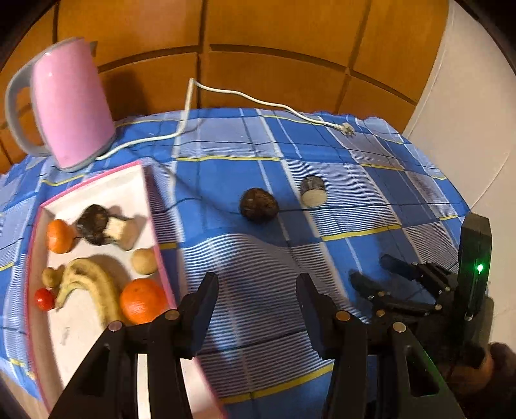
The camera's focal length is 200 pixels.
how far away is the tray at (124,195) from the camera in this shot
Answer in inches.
Roughly 8.5 in from the viewpoint.
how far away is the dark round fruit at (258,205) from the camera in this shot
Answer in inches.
Roughly 8.5 in from the viewpoint.
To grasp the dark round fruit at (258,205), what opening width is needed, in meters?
Best guess: 0.043 m.
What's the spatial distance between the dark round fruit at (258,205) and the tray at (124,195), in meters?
Around 0.176 m.
